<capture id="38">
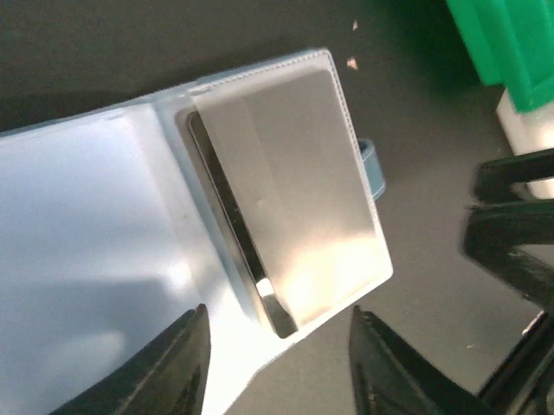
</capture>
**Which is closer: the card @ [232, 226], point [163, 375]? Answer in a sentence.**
Point [163, 375] is nearer the lens.

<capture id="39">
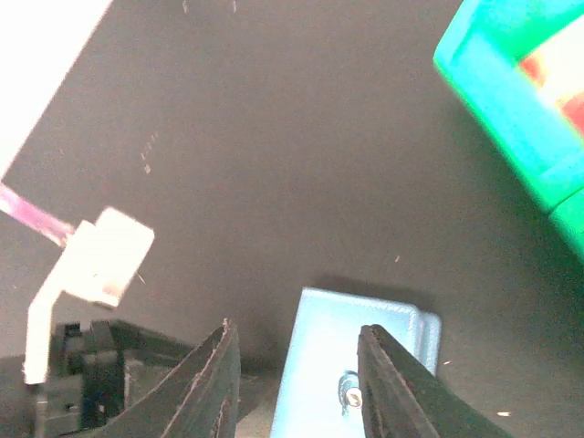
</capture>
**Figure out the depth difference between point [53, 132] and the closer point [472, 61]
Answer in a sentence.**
My estimate is 0.271 metres.

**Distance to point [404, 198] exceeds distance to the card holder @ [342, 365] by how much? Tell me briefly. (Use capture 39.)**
by 0.039 metres

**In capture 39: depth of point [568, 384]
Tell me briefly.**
Approximately 0.164 metres.

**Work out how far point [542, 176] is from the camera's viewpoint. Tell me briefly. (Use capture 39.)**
Roughly 0.167 metres from the viewpoint.

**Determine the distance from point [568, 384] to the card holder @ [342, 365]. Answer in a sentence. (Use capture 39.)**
It comes to 0.104 metres.

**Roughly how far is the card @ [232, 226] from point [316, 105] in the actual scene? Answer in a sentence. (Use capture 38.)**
I'd say 0.052 metres.

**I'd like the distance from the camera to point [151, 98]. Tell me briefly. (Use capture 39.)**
Looks like 0.399 metres.

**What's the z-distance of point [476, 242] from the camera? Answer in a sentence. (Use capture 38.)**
The camera is 0.104 metres from point [476, 242].

